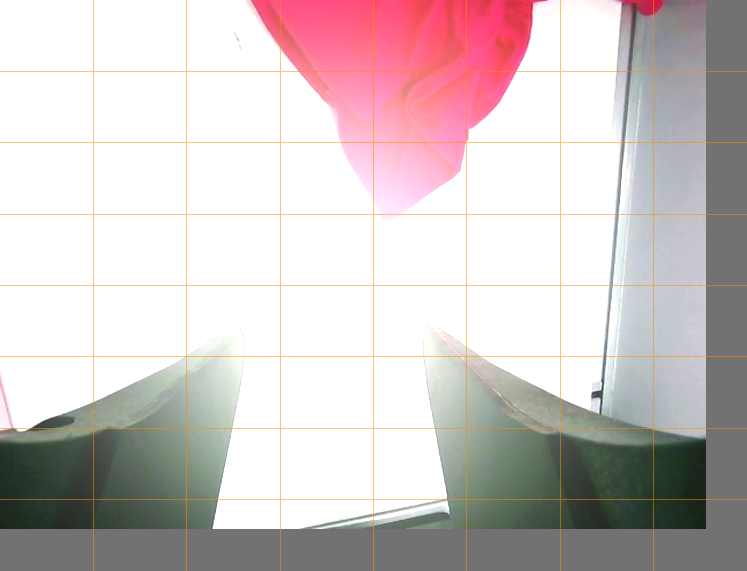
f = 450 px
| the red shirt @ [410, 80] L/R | right |
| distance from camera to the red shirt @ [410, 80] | 31.1 cm |
